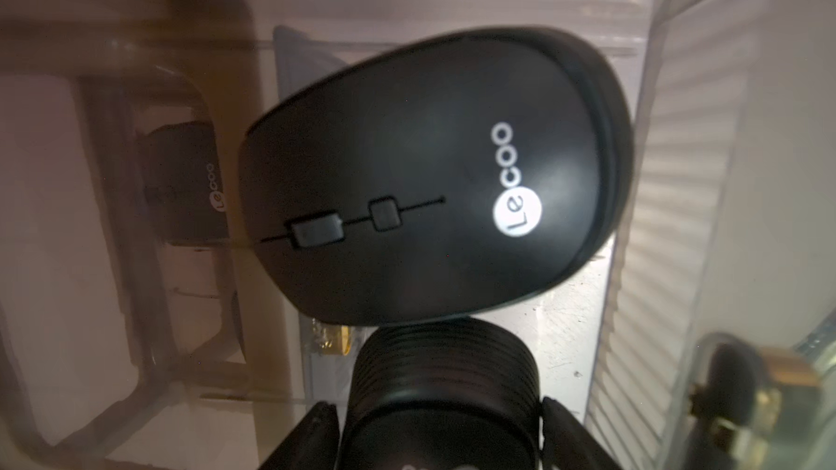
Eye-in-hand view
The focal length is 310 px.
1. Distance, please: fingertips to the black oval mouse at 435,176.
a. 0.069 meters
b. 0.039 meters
a
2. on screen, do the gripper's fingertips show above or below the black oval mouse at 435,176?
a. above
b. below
b
